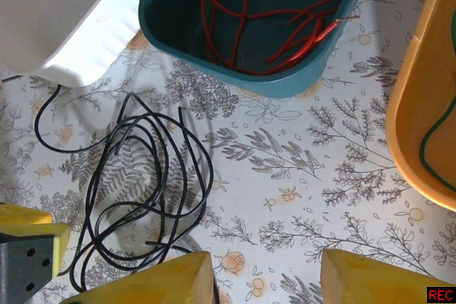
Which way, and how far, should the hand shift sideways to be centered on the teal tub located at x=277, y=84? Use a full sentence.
Compared with the fingertips, the teal tub located at x=277, y=84 sits off to the side by 0.4 inches right.
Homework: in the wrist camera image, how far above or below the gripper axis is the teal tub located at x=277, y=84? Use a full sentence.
Seen from the wrist camera, the teal tub located at x=277, y=84 sits off the gripper axis vertically, at 0.6 inches up.
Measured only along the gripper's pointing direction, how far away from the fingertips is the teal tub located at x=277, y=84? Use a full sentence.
The remaining forward travel before the fingers are even with the teal tub located at x=277, y=84 is 5.8 inches.
